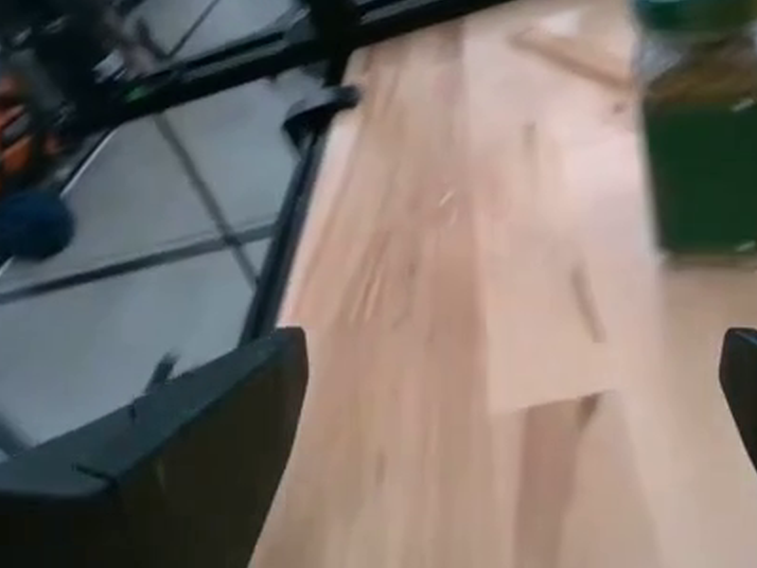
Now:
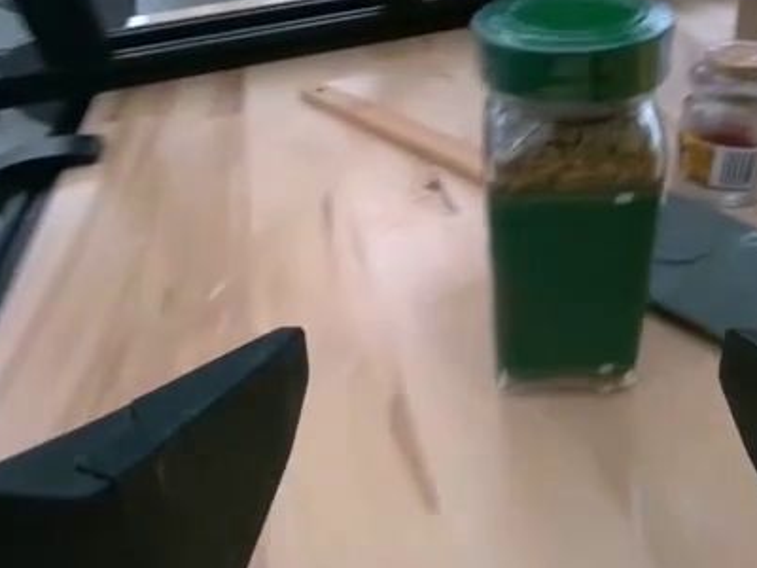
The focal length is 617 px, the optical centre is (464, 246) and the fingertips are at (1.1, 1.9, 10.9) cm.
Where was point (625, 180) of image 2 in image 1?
[744, 90]
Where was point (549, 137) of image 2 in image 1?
[683, 60]
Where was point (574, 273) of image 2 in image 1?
[708, 167]
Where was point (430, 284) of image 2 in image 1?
[614, 186]
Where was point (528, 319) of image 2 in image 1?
[676, 205]
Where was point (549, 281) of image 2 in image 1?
[689, 174]
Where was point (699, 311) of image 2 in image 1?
out of view
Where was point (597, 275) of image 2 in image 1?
[727, 168]
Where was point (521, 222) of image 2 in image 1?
[662, 130]
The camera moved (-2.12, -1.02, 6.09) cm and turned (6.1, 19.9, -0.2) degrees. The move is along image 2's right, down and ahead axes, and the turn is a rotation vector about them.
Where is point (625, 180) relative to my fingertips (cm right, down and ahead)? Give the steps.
Same point in image 1: (744, 90)
Lens distortion: small
With the camera's turn undone = (744, 90) rotated by (-6.1, -19.9, 0.2) degrees = (510, 170)
Disparity in x = 510 − 625 = -115 px
Pixels from centre = 510 − 464 = 46 px
Depth = (focal length × move right − pixels from centre × move ahead) ÷ disparity = (617 × (-2.12) − 46 × 6.09) ÷ (-115) = (-1308.04 − 280.14) ÷ (-115) = -1588.18 ÷ (-115) = 13.8 cm
Right of the camera = (x − centre x) × depth ÷ focal length = (625 − 464) × 13.8 ÷ 617 = 3.6 cm
Down from the camera = (y − centre y) × depth ÷ focal length = (180 − 246) × 13.8 ÷ 617 = -1.5 cm
Offset = (right, down, depth) − fingertips = (3.6, -1.5, 13.8) − (1.1, 1.9, 10.9) = (2.5, -3.4, 2.9) cm
Is that point where the fingertips would close? no
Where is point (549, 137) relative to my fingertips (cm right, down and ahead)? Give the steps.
Same point in image 1: (683, 60)
Lens distortion: small
With the camera's turn undone = (683, 60) rotated by (-6.1, -19.9, 0.2) degrees = (458, 139)
Disparity in x = 458 − 549 = -91 px
Pixels from centre = 458 − 464 = -6 px
Depth = (focal length × move right − pixels from centre × move ahead) ÷ disparity = (617 × (-2.12) − (-6) × 6.09) ÷ (-91) = (-1308.04 − (-36.54)) ÷ (-91) = -1271.5 ÷ (-91) = 14.0 cm
Right of the camera = (x − centre x) × depth ÷ focal length = (549 − 464) × 14.0 ÷ 617 = 1.9 cm
Down from the camera = (y − centre y) × depth ÷ focal length = (137 − 246) × 14.0 ÷ 617 = -2.5 cm
Offset = (right, down, depth) − fingertips = (1.9, -2.5, 14.0) − (1.1, 1.9, 10.9) = (0.8, -4.4, 3.1) cm
Is that point where the fingertips would close? no
